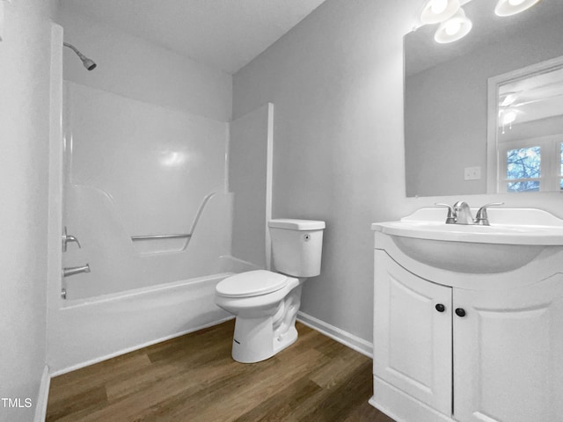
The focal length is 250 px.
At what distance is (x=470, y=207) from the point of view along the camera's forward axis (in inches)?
44.5

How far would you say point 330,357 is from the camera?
4.70ft

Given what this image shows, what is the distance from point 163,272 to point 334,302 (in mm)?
1480

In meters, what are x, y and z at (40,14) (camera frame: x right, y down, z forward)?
(-0.93, -0.76, 0.96)

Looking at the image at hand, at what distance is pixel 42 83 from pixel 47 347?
1268 millimetres

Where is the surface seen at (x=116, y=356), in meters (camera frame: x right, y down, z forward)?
(-0.96, 0.85, 1.44)

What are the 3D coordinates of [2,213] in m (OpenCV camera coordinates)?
(-0.62, 0.00, 0.55)

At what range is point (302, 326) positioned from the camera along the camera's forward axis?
5.93 ft

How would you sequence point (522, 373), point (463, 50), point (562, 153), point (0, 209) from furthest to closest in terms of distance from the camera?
1. point (463, 50)
2. point (562, 153)
3. point (522, 373)
4. point (0, 209)

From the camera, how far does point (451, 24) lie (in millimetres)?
1177

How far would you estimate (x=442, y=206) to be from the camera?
1.19m

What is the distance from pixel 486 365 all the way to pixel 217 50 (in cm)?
279

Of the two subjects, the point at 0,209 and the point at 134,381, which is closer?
the point at 0,209

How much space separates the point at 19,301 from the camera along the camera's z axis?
0.70 metres

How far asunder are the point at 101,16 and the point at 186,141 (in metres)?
1.08

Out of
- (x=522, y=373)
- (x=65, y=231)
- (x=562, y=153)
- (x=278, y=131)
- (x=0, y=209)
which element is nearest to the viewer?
(x=0, y=209)

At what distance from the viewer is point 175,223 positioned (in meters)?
2.34

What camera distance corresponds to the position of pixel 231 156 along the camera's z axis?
8.55 feet

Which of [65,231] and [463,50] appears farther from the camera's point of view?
[65,231]

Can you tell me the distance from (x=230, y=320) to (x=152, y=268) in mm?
811

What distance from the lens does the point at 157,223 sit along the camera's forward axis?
224cm

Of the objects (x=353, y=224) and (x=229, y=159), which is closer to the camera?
(x=353, y=224)

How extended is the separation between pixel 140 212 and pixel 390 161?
6.62 ft
